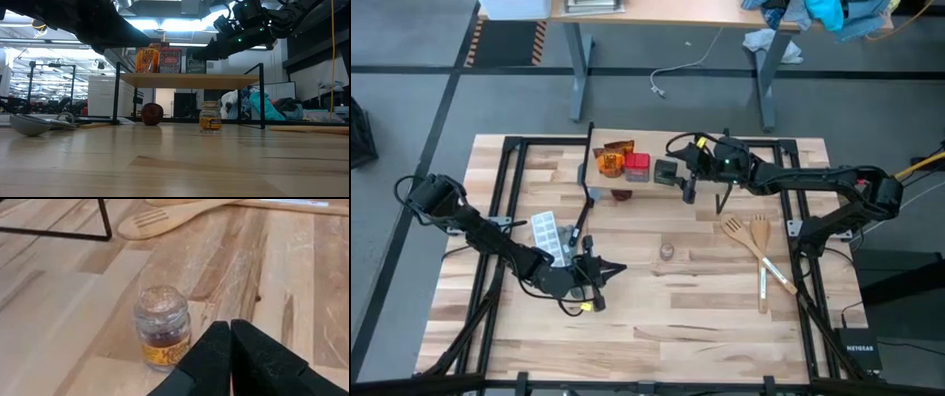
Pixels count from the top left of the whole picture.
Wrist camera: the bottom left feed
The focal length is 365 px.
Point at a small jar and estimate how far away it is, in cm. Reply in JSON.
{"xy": [160, 328], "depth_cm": 25.8}
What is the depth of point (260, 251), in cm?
41.2
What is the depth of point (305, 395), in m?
0.062
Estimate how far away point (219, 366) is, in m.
0.074
